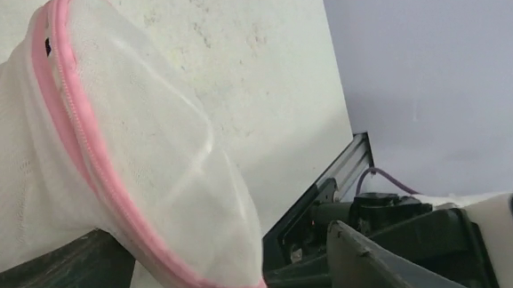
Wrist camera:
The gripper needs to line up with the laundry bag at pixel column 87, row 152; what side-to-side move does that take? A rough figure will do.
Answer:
Left by 4 centimeters.
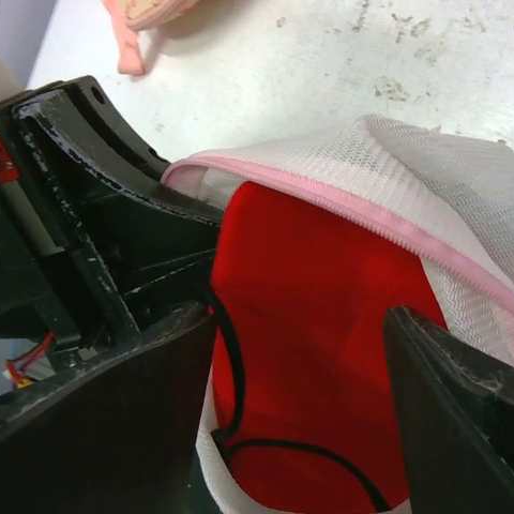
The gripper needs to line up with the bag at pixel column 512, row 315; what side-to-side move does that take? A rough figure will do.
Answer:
Right by 6 centimeters.
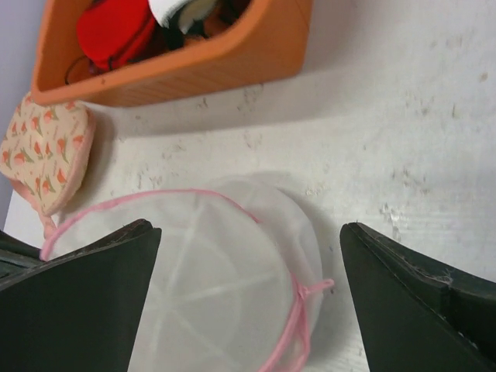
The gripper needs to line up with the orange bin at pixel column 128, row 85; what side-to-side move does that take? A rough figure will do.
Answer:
Left by 11 centimeters.
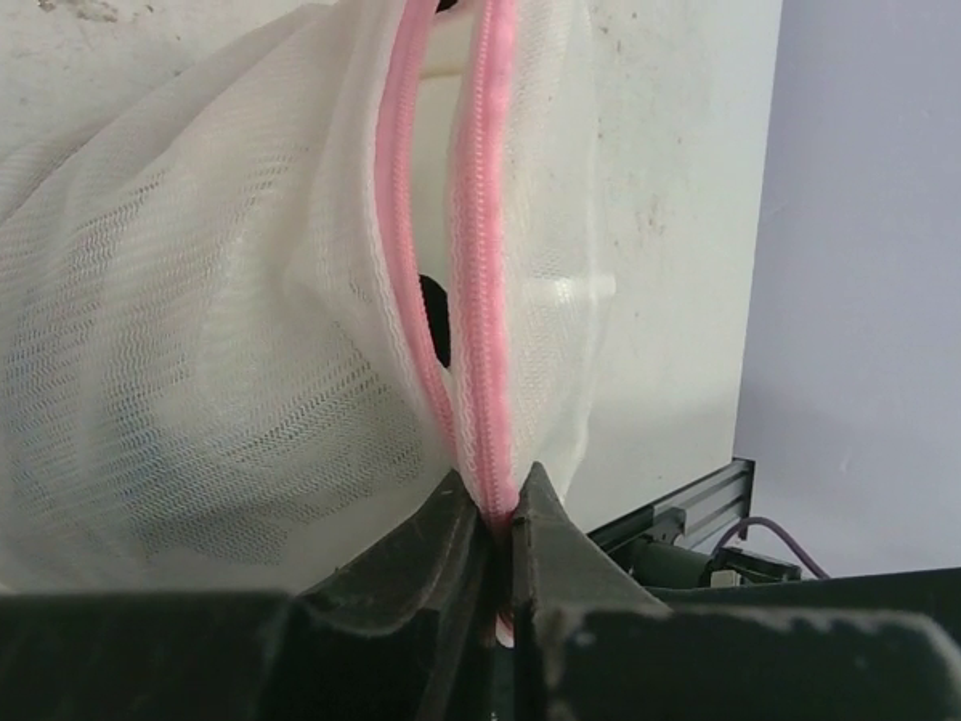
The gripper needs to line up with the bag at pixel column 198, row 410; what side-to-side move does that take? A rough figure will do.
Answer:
Left by 6 centimeters.
